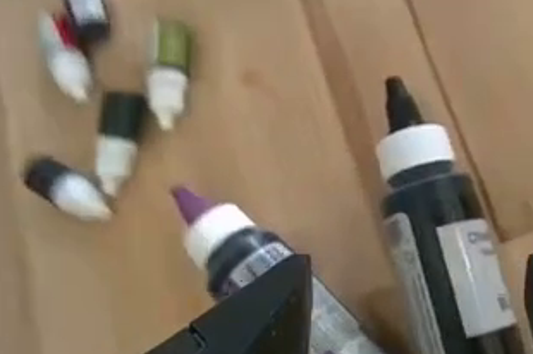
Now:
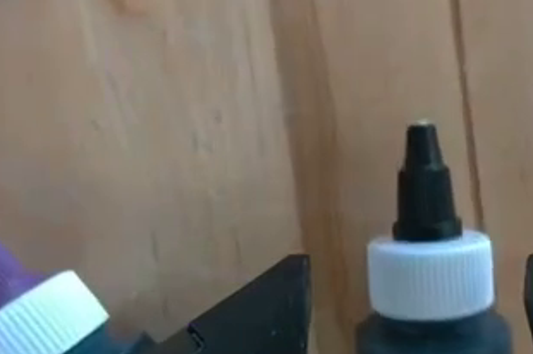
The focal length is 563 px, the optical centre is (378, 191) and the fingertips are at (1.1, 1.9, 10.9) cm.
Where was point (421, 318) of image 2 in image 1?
[406, 167]
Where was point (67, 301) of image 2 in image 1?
[230, 216]
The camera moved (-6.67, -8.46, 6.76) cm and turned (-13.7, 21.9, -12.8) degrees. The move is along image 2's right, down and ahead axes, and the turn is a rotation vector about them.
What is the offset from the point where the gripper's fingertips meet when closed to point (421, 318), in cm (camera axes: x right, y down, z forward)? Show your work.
Match in image 1: (406, 167)
Lens distortion: small
Corrected for the turn = (406, 167) rotated by (13.7, -21.9, 12.8) degrees = (203, 4)
Disparity in y = 4 - 318 = -314 px
Pixels from centre = 4 - 191 = -187 px
Depth = (focal length * move down - pixels from centre * move ahead) / disparity = (563 * (-8.46) - (-187) * 6.76) / (-314) = (-4762.98 - (-1264.12)) / (-314) = -3498.86 / (-314) = 11.1 cm
Right of the camera = (x - centre x) * depth / focal length = (421 - 378) * 11.1 / 563 = 0.8 cm
Down from the camera = (y - centre y) * depth / focal length = (318 - 191) * 11.1 / 563 = 2.5 cm
Offset = (right, down, depth) - fingertips = (0.8, 2.5, 11.1) - (1.1, 1.9, 10.9) = (-0.3, 0.6, 0.2) cm
Would the fingertips close on that exact spot? yes
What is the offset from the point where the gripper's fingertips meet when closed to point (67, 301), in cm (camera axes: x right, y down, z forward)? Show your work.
Match in image 1: (230, 216)
Lens distortion: small
Corrected for the turn = (230, 216) rotated by (13.7, -21.9, 12.8) degrees = (-34, 0)
Disparity in y = 0 - 301 = -301 px
Pixels from centre = 0 - 191 = -191 px
Depth = (focal length * move down - pixels from centre * move ahead) / disparity = (563 * (-8.46) - (-191) * 6.76) / (-301) = (-4762.98 - (-1291.16)) / (-301) = -3471.82 / (-301) = 11.5 cm
Right of the camera = (x - centre x) * depth / focal length = (67 - 378) * 11.5 / 563 = -6.4 cm
Down from the camera = (y - centre y) * depth / focal length = (301 - 191) * 11.5 / 563 = 2.2 cm
Offset = (right, down, depth) - fingertips = (-6.4, 2.2, 11.5) - (1.1, 1.9, 10.9) = (-7.5, 0.3, 0.6) cm
Would the fingertips close on that exact spot? no
